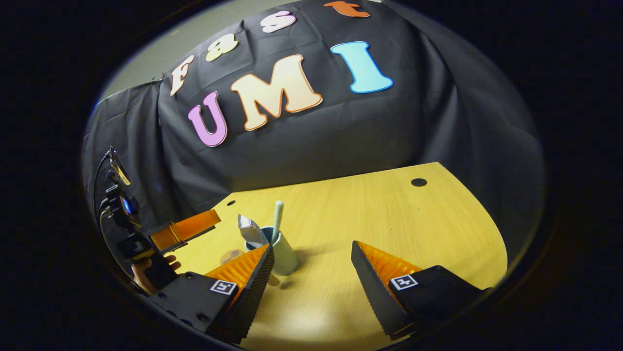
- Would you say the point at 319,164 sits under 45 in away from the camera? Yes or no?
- Yes.
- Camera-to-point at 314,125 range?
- About 23.8 in.
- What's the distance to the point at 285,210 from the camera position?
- About 18.9 in.
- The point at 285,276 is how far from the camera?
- About 9.3 in.
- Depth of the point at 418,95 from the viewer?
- About 17.5 in.
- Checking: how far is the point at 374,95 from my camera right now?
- About 19.6 in.
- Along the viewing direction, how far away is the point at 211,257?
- About 12.4 in.
